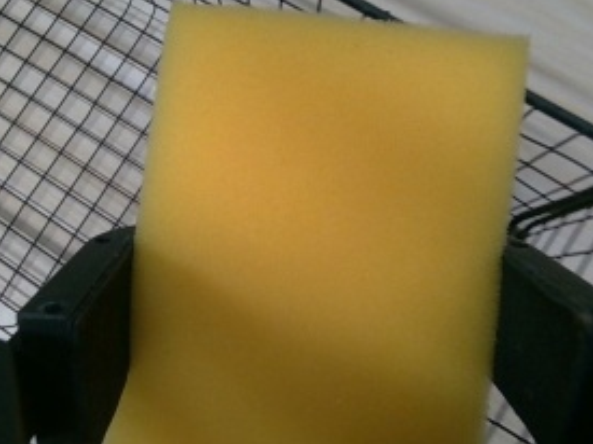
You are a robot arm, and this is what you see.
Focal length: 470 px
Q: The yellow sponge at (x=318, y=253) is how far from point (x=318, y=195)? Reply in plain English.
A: Straight-line distance, point (x=318, y=195) to the yellow sponge at (x=318, y=253): 1.0 centimetres.
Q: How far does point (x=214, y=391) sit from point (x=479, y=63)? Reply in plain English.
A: The Euclidean distance from point (x=479, y=63) to point (x=214, y=391) measures 7.5 centimetres.
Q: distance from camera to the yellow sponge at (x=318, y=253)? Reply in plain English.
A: From the lens, the yellow sponge at (x=318, y=253) is about 8.4 centimetres away.
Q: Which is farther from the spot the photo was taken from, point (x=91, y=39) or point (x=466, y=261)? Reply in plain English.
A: Depth comparison of point (x=91, y=39) and point (x=466, y=261): the farther is point (x=91, y=39).
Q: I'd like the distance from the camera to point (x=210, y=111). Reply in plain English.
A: In camera coordinates, point (x=210, y=111) has a depth of 8.4 centimetres.
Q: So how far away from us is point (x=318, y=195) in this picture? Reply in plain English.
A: The camera is separated from point (x=318, y=195) by 8.4 centimetres.
